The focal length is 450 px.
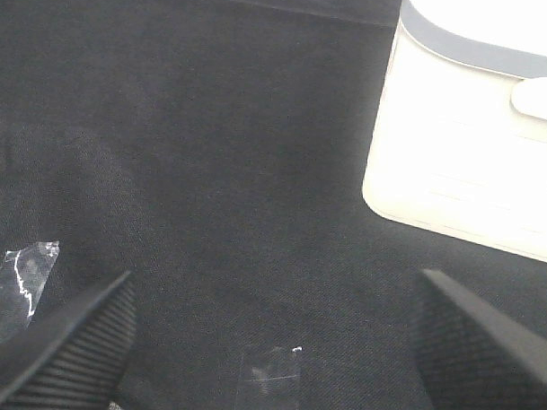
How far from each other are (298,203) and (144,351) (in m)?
0.194

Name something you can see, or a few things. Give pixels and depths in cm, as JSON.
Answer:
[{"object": "white bin", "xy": [471, 156], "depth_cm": 33.9}]

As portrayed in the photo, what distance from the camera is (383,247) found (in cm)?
42.7

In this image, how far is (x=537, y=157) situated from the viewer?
320 mm

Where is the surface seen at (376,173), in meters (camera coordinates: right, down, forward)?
(0.091, -0.028, 0.396)

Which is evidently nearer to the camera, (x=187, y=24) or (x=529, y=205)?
(x=529, y=205)

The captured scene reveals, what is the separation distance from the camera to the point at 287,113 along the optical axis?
0.526m

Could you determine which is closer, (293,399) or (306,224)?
(293,399)

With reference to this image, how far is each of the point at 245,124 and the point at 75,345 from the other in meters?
0.439

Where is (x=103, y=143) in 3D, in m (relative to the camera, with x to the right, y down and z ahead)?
(-0.179, -0.065, 0.474)

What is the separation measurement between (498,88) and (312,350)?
9.23 inches

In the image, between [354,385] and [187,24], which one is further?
[187,24]

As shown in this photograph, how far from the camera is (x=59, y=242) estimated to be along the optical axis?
0.403m

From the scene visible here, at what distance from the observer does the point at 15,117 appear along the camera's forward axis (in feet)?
1.596

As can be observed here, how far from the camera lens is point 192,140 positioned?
48.8 cm

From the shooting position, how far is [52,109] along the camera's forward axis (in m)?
0.498

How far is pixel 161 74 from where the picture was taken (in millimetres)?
549

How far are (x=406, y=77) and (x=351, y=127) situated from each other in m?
0.212
